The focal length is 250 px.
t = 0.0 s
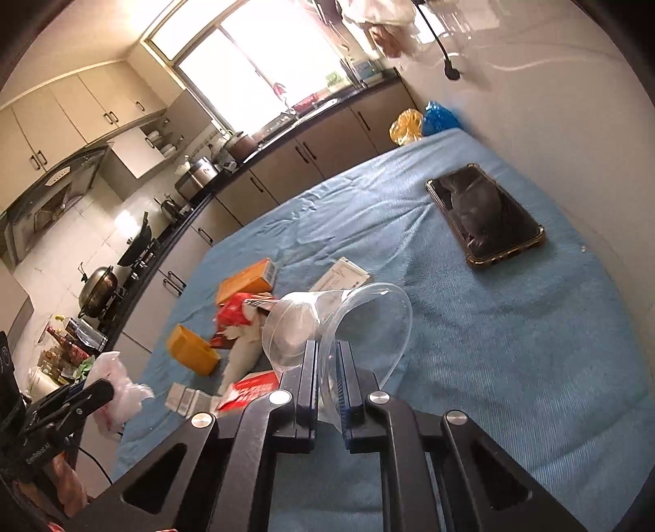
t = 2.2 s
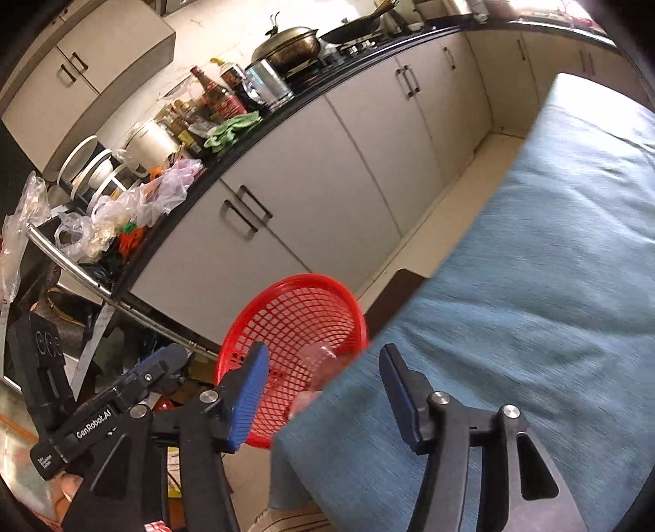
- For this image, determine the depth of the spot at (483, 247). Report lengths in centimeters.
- Estimated at 12.9cm.
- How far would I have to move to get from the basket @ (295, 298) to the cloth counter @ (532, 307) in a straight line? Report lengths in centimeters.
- It's about 28.2cm.
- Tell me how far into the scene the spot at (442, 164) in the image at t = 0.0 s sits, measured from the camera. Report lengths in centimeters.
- That's 30.6cm.
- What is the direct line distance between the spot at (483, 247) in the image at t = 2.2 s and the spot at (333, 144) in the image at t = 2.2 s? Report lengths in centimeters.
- My estimate is 68.4cm.
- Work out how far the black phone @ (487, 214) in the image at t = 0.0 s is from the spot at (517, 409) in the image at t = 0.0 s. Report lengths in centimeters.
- Straight line: 17.7cm.
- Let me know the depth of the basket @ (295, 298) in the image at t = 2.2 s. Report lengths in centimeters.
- That's 33.7cm.
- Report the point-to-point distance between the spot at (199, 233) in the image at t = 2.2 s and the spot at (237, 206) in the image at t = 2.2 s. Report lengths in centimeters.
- I'd say 12.6cm.
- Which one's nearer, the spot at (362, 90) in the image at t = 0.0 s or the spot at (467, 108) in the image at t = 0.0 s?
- The spot at (467, 108) in the image at t = 0.0 s is nearer the lens.
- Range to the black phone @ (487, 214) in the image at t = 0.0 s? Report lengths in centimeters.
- It's 19.8cm away.
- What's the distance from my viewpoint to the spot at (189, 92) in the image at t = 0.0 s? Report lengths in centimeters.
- Somewhere near 143.7cm.
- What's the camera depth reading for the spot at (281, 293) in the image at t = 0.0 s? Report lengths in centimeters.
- The spot at (281, 293) in the image at t = 0.0 s sits about 31.7cm away.
